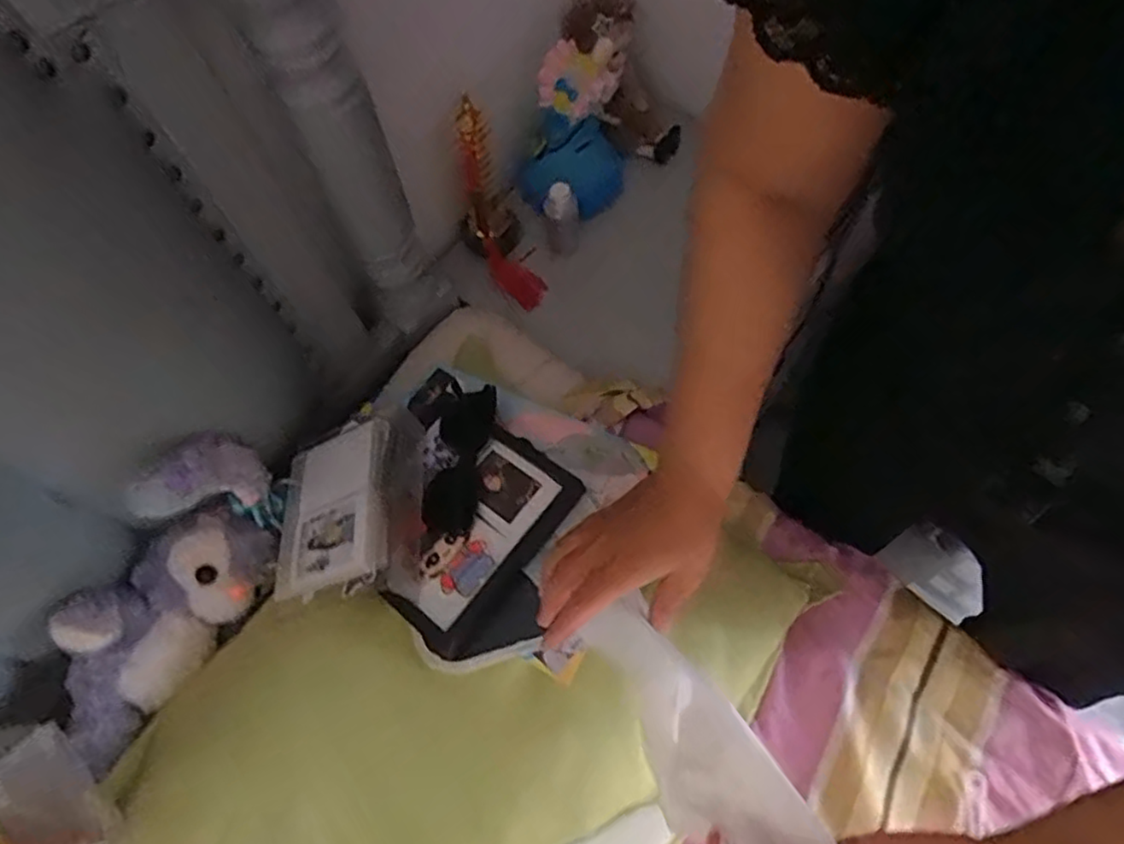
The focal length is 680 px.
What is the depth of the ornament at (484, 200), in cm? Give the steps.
Edges: (456, 111), (531, 311)
Actual span ≈ 24.9 cm
Span in pixels = √((531 - 456)² + (311 - 111)²) = 214 px
Distance = focal length · actual span / span in pixels = 680 · 24.9 / 214 = 79.1 cm
